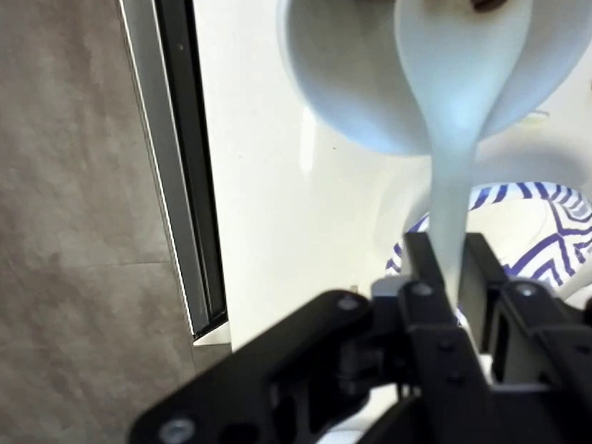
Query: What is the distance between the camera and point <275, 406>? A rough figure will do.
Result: From where the picture was taken, point <275, 406> is about 10 centimetres away.
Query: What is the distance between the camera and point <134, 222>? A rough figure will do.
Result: From where the picture was taken, point <134, 222> is about 163 centimetres away.
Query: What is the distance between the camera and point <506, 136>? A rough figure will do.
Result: From where the picture was taken, point <506, 136> is about 31 centimetres away.
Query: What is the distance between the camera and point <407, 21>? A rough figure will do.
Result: From where the picture was taken, point <407, 21> is about 15 centimetres away.
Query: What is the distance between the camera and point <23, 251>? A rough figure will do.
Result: From where the picture was taken, point <23, 251> is about 170 centimetres away.
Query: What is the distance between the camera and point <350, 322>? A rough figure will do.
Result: From where the picture was taken, point <350, 322> is about 11 centimetres away.
